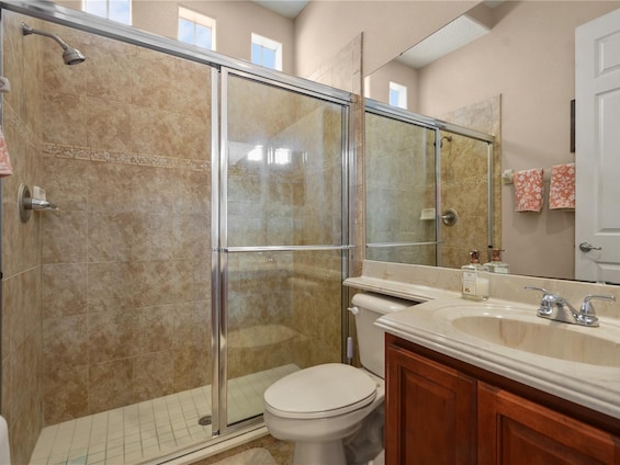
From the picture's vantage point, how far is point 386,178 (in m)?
1.85

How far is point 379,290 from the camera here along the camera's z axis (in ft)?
5.09

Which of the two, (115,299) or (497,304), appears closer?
(497,304)

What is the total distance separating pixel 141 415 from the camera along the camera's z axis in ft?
6.76

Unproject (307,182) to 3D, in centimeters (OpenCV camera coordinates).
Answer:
(-1, -31, 195)

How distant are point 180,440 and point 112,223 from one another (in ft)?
4.55

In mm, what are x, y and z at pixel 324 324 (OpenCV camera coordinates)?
(97, 591, 2031)

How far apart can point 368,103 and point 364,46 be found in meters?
0.40

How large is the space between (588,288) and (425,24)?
1438 millimetres

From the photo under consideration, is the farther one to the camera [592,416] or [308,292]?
[308,292]

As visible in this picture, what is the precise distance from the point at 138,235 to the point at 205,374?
112 centimetres

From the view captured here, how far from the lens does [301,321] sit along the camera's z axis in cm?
197

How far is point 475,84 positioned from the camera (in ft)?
4.41

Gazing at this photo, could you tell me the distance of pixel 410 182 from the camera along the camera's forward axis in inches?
67.2

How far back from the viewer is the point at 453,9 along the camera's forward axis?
1.44 meters

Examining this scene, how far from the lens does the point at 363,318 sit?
1.55m

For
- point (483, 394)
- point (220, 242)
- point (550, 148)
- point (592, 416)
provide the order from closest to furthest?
point (592, 416), point (483, 394), point (550, 148), point (220, 242)

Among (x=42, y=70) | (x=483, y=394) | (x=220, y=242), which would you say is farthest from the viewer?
(x=42, y=70)

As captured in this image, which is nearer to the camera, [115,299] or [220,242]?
[220,242]

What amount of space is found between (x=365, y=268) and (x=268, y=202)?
2.32 ft

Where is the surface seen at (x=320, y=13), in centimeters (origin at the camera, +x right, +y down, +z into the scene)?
(9, -168, 241)

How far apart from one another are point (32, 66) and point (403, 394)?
7.62 ft

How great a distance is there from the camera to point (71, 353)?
2.02m
